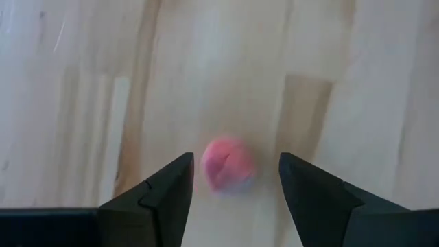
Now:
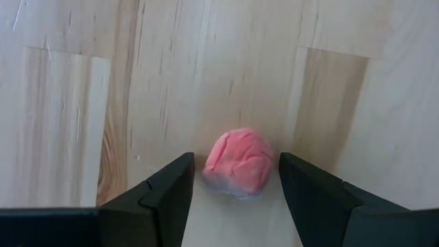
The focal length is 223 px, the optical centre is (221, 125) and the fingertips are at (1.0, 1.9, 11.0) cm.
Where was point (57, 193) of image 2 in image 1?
[80, 187]
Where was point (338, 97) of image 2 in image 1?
[310, 112]
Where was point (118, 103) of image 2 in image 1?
[135, 113]
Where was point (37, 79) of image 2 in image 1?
[70, 93]
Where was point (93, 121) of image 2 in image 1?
[113, 127]
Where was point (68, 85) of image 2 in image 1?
[94, 98]
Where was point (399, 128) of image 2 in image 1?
[358, 137]
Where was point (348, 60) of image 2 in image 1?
[317, 83]
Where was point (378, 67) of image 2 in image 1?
[340, 88]
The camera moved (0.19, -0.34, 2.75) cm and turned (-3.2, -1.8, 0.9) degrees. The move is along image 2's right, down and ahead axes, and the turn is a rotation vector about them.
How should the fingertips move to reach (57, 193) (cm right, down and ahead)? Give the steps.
Same point in image 1: (80, 187)
Lens distortion: small
Without the rotation = (80, 187) rotated by (3.2, 1.8, -0.9) degrees = (92, 175)
Shift in x = 92 - 57 = 35 px
Pixels from centre = 92 - 221 = -129 px
Depth = (focal length · move right - pixels from centre · move ahead) / shift = (223 · 0.19 - (-129) · 2.75) / 35 = (42.37 - (-354.75)) / 35 = 397.12 / 35 = 11.3 cm
Right of the camera = (x - centre x) · depth / focal length = (57 - 221) · 11.3 / 223 = -8.3 cm
Down from the camera = (y - centre y) · depth / focal length = (193 - 125) · 11.3 / 223 = 3.4 cm
Offset = (right, down, depth) - fingertips = (-8.3, 3.4, 11.3) - (1.0, 1.9, 11.0) = (-9.3, 1.5, 0.3) cm
If I closed now, would that point be between the fingertips? no
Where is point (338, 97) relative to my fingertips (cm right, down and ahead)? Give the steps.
Same point in image 1: (310, 112)
Lens distortion: small
Without the rotation = (310, 112) rotated by (3.2, 1.8, -0.9) degrees = (318, 98)
Shift in x = 318 - 338 = -20 px
Pixels from centre = 318 - 221 = 97 px
Depth = (focal length · move right - pixels from centre · move ahead) / shift = (223 · 0.19 - 97 · 2.75) / (-20) = (42.37 - 266.75) / (-20) = -224.38 / (-20) = 11.2 cm
Right of the camera = (x - centre x) · depth / focal length = (338 - 221) · 11.2 / 223 = 5.9 cm
Down from the camera = (y - centre y) · depth / focal length = (97 - 125) · 11.2 / 223 = -1.4 cm
Offset = (right, down, depth) - fingertips = (5.9, -1.4, 11.2) - (1.0, 1.9, 11.0) = (4.9, -3.3, 0.2) cm
If I closed now, would that point be between the fingertips? no
